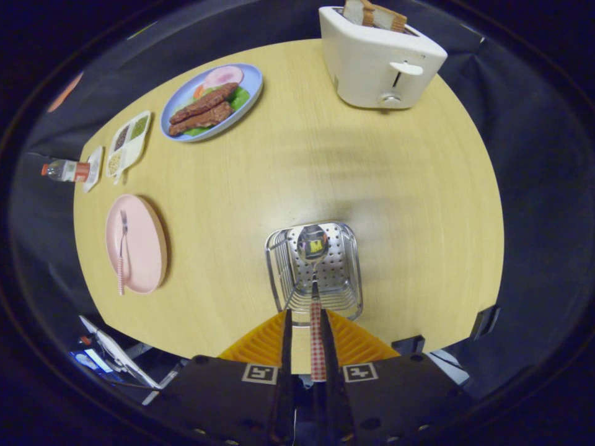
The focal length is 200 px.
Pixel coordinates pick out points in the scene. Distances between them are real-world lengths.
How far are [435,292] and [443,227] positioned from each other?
0.12 meters

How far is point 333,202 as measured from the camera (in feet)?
0.86

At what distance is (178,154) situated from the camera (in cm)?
28.6

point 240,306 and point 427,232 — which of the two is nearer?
point 427,232

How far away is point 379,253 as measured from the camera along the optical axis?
25.6 centimetres

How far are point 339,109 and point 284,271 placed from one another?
28.8 cm

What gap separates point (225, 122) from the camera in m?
0.24

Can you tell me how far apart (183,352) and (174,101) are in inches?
24.55

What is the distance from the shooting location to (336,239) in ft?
0.85

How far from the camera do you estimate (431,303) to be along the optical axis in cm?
24.5

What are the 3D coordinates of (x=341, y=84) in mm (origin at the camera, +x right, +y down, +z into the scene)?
(56, -218, 202)

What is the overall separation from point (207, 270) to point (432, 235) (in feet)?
1.15

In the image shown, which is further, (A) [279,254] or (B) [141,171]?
(B) [141,171]

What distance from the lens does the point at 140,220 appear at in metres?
0.29

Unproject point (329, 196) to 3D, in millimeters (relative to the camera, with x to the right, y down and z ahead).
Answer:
(42, -41, 262)

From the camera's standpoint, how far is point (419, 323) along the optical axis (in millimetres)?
247

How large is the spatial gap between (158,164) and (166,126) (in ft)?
0.28

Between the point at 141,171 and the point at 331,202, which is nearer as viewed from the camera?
the point at 331,202

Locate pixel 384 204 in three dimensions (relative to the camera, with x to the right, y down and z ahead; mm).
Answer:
(119, -29, 255)

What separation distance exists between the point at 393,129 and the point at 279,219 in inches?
9.34

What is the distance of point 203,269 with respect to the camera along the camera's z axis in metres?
0.28
